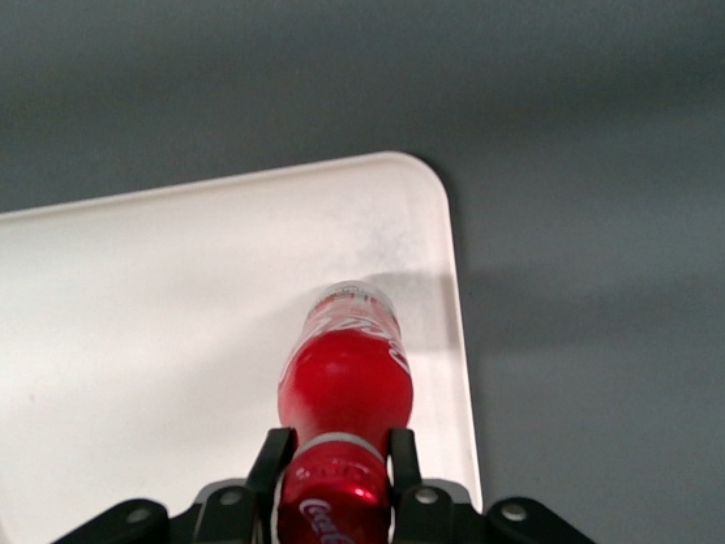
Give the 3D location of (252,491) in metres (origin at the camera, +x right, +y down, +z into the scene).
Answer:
(-0.025, 0.050, 0.113)

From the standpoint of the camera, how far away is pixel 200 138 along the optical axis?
0.305 metres

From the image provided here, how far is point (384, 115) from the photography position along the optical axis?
0.294 m

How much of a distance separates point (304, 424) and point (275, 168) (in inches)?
7.56

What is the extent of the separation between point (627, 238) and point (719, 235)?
0.052 meters

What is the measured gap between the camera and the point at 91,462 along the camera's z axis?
0.357 metres

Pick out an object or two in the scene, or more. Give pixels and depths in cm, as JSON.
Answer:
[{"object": "tray", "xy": [125, 350], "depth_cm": 33.6}, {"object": "bottle", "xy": [343, 377], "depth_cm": 16.3}]

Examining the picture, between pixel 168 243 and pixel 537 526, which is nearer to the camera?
pixel 537 526

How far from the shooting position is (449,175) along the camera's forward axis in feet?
0.977

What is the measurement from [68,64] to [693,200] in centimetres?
37.7

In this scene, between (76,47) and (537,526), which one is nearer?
(537,526)

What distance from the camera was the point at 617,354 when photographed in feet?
1.020

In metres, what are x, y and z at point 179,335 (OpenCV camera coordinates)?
(-0.121, 0.042, 0.331)

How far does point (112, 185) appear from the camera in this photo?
0.315 meters

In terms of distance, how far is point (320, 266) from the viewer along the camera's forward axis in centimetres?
31.4

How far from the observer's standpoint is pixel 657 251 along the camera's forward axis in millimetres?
297

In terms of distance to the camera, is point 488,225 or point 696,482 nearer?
point 488,225

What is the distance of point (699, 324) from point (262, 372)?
276mm
